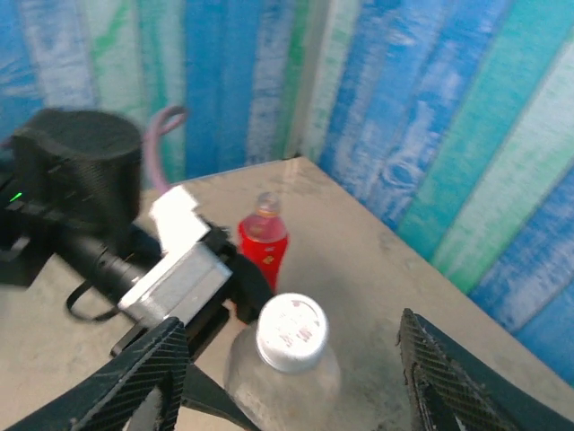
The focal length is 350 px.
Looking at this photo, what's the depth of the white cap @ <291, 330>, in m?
About 0.146 meters.
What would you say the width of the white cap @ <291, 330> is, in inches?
Best guess: 1.2 inches.
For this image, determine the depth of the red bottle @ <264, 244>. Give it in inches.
Depth: 16.7 inches.
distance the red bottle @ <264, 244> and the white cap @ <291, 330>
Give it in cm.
28.0 centimeters or so.
